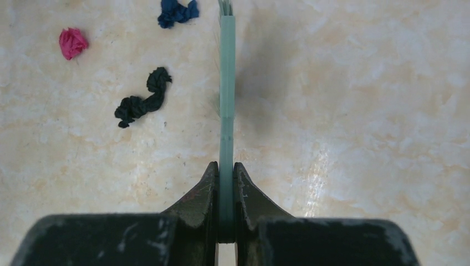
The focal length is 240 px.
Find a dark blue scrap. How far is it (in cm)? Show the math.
Position in the image: (177, 13)
Endpoints: (161, 14), (198, 14)
Size in pixels = 198 - 161 = 37 px
Real size ~ 4.5 cm
Depth = focal length * real size / size in pixels = 240 * 4.5 / 37 = 29.2 cm
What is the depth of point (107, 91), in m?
0.321
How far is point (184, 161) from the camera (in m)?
0.302
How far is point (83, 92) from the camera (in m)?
0.328
